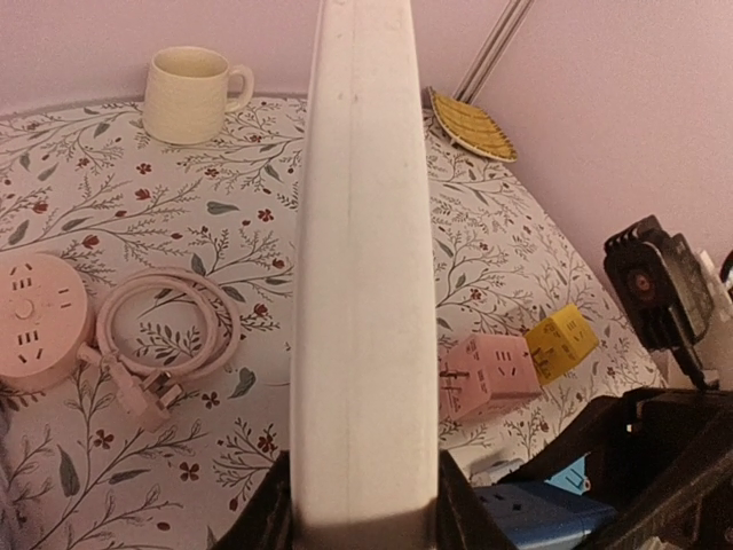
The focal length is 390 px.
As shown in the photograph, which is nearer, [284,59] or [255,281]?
[255,281]

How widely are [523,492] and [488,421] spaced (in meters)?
0.223

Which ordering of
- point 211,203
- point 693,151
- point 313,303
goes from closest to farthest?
point 313,303 < point 211,203 < point 693,151

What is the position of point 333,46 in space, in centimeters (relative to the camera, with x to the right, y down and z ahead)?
(-0.8, -6.5, 10.0)

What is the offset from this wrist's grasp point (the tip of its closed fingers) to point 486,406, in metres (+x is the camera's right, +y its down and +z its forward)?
(0.098, 0.057, 0.195)

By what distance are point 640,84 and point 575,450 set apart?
0.630 meters

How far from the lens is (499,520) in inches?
3.70

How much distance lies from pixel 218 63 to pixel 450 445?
461 millimetres

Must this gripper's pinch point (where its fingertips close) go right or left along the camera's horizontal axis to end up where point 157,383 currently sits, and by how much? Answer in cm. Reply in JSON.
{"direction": "left", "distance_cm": 13.4}

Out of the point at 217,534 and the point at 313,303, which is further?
the point at 217,534

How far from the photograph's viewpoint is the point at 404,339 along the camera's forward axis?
76 mm

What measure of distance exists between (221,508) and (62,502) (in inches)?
4.26

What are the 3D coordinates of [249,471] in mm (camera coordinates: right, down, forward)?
(-77, 136, 232)

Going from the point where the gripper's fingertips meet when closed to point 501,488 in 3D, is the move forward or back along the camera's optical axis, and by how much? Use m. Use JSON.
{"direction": "forward", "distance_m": 0.032}

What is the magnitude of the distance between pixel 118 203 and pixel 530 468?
1.248ft

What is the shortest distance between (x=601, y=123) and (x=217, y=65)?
0.610 meters

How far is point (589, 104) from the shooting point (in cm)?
57.0

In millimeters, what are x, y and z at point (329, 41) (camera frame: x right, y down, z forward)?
(-10, -67, 101)

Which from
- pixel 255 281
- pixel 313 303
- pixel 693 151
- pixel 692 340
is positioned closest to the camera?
pixel 313 303

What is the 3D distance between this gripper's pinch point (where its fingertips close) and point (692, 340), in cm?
12.9

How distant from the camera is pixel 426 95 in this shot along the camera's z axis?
2.383 feet

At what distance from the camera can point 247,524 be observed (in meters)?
0.062

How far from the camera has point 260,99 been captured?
51.2cm

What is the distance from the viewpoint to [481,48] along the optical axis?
0.689 metres

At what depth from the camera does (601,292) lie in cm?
55.3

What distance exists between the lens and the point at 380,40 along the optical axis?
0.102 metres

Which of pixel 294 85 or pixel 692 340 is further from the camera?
pixel 294 85
